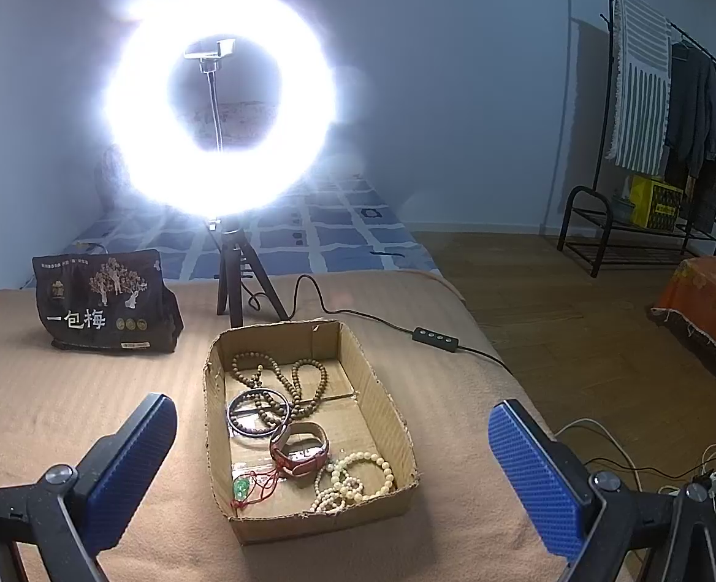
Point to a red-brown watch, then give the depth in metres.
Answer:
[300,449], 0.374 metres

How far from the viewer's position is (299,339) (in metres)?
0.488

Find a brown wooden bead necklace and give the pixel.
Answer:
(300,376)

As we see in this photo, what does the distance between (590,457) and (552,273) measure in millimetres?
1089

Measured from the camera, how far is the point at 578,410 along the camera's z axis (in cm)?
89.0

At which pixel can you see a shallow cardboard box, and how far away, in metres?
[383, 399], 0.380 metres

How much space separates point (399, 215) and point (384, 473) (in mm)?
1694

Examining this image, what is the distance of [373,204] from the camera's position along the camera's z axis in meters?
1.262

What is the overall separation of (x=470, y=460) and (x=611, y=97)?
1923 mm

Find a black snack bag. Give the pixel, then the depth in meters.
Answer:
[105, 308], 0.462 meters

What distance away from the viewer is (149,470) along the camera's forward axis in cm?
8.3

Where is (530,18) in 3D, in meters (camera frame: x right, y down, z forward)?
(0.950, -1.425, 1.454)

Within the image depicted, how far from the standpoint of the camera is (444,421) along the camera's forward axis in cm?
42.6

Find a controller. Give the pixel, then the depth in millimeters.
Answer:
(436,336), 557 millimeters

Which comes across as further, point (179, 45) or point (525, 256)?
point (525, 256)

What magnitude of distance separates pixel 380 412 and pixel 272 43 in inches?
16.62

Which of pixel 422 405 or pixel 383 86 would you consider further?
pixel 383 86

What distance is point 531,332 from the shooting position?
1230 millimetres

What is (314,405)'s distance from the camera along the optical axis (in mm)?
427

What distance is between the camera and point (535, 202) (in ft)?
6.602

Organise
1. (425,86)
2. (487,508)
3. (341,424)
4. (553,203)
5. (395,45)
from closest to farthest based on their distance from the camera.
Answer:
(487,508), (341,424), (395,45), (425,86), (553,203)

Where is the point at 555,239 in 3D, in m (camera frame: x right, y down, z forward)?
(1.208, -0.308, 2.064)

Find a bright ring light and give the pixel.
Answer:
[219,105]
